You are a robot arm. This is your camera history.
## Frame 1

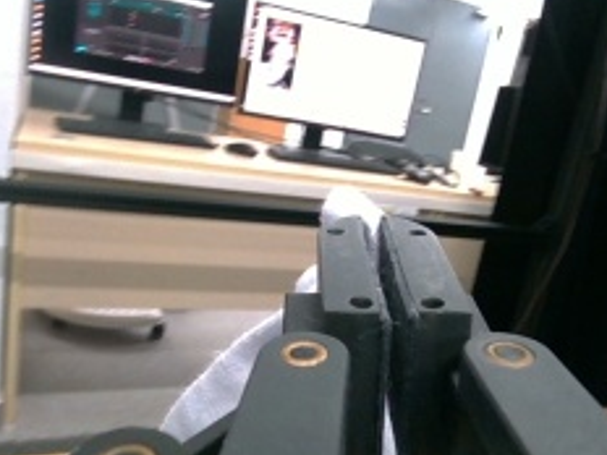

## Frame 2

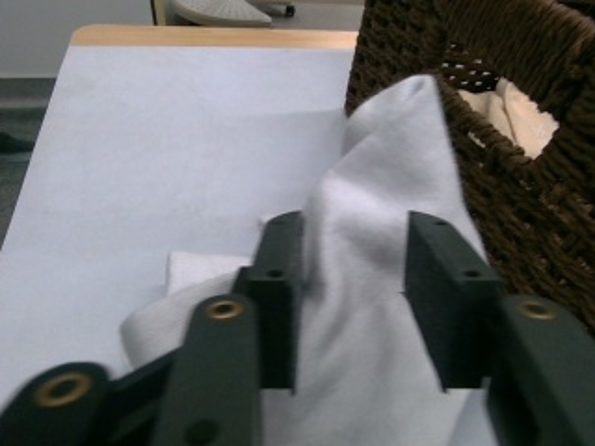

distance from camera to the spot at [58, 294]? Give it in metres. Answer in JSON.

{"answer_m": 0.2}

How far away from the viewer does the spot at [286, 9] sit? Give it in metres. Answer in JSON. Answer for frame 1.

{"answer_m": 1.8}

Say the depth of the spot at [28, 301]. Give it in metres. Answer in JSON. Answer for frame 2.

{"answer_m": 0.2}

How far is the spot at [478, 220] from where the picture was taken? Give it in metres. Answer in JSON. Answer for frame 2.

{"answer_m": 0.2}

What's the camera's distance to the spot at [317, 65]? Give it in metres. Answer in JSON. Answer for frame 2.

{"answer_m": 0.4}

